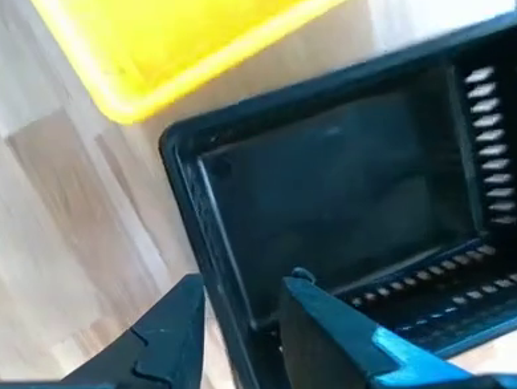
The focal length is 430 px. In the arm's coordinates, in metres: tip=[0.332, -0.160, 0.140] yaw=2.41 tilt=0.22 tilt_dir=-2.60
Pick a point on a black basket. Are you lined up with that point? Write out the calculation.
Black basket: at (367, 189)
Where the gripper would land: (224, 252)
Error right in the image ≈ 0.083 m
Error up in the image ≈ 0.017 m
Image right, in the arm's axes = (cos(yaw), sin(yaw)) = (cos(2.41), sin(2.41)) = (-0.744, 0.668)
Image up, in the arm's axes = (-sin(yaw), cos(yaw)) = (-0.668, -0.744)
Move = error right × image right + error up × image up = 0.083 × (-0.744, 0.668) + 0.017 × (-0.668, -0.744) = (-0.073, 0.043) m
New position = tip + move = (0.332, -0.160) + (-0.073, 0.043) = (0.259, -0.117) m
Distance to move = √((-0.073)² + 0.043²) = 0.085 m
Lined up (within 0.02 m)? 0.085 ≥ 0.02, so no
